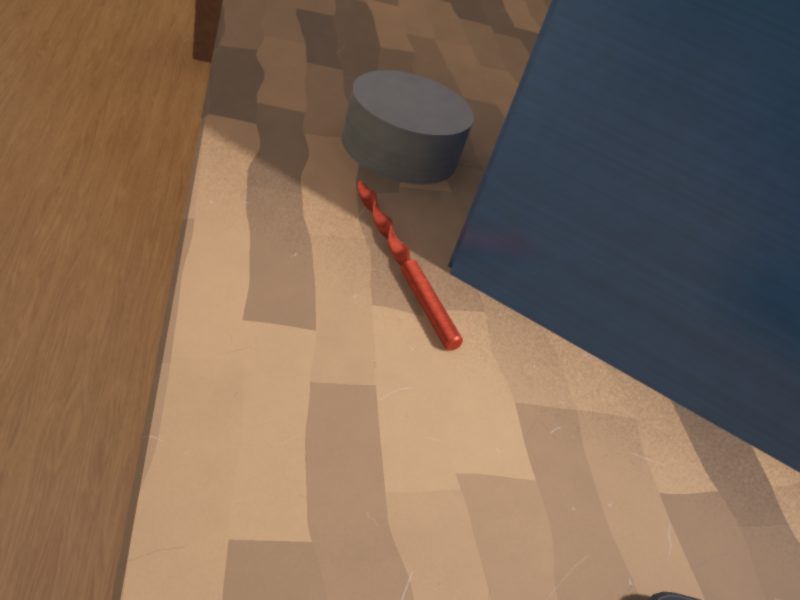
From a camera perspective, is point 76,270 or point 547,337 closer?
point 547,337

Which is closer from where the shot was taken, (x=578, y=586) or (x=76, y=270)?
(x=578, y=586)

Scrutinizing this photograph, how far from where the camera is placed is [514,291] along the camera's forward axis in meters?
0.249

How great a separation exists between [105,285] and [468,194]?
2.842 feet

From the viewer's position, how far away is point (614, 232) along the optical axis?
0.717 ft

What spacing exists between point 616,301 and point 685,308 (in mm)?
22

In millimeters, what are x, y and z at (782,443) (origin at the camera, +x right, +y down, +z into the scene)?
(126, 47, 227)

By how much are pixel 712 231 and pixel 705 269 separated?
0.042ft

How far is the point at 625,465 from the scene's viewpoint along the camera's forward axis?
21.2 centimetres

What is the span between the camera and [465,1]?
492 millimetres

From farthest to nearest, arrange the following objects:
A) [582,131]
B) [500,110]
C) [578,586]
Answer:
1. [500,110]
2. [582,131]
3. [578,586]

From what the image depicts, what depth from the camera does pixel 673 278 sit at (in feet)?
0.711

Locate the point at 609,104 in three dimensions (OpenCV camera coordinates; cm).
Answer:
(6.1, -5.7, 19.9)

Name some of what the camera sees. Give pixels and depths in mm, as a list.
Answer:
- cylinder [406,127]: 282 mm

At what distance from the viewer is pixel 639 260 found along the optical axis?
8.63 inches

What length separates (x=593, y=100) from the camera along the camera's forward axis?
0.201 meters

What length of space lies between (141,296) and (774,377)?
0.961 meters

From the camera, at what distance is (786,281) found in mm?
200
